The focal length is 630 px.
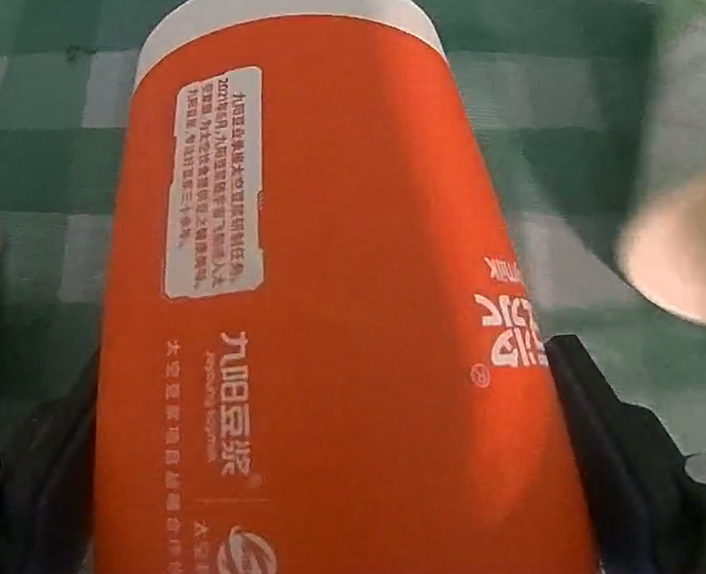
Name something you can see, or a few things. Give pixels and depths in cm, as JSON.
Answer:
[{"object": "orange paper cup", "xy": [334, 404], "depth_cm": 6.6}]

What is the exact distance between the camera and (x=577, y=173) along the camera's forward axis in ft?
0.618

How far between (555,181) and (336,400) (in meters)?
0.144

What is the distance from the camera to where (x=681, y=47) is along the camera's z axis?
0.140m

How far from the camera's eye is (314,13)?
3.46 inches

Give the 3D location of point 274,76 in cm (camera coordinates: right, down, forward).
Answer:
(-1.1, -2.8, 8.2)

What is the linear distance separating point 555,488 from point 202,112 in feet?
0.215

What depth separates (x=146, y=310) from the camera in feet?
0.234

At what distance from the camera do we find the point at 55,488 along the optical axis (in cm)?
7.2

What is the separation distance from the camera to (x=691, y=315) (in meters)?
0.172

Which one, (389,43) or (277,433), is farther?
(389,43)

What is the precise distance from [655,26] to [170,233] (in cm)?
21.2

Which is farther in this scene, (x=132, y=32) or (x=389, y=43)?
(x=132, y=32)

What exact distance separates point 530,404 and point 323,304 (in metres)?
0.029

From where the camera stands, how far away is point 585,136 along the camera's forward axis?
0.192 meters

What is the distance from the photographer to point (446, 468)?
6.6 cm

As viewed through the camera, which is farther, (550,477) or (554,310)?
(554,310)

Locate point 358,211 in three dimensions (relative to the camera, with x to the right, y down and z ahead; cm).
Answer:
(0.1, -0.9, 7.5)
